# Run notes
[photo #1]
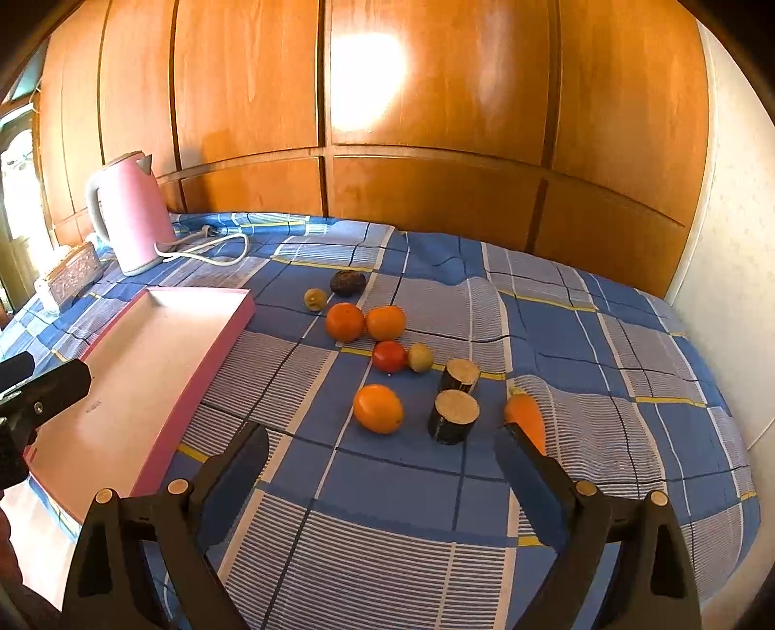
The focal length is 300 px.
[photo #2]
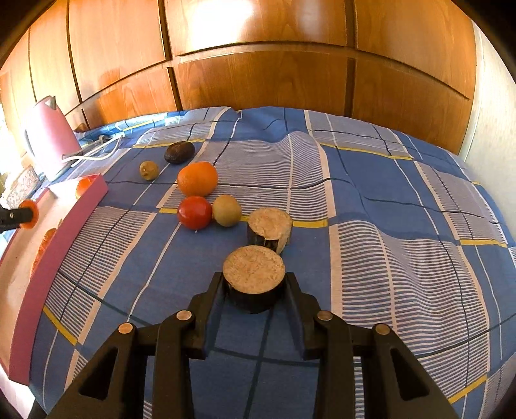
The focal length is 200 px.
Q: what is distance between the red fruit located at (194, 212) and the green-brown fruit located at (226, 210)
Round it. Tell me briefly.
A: Just about 1 inch.
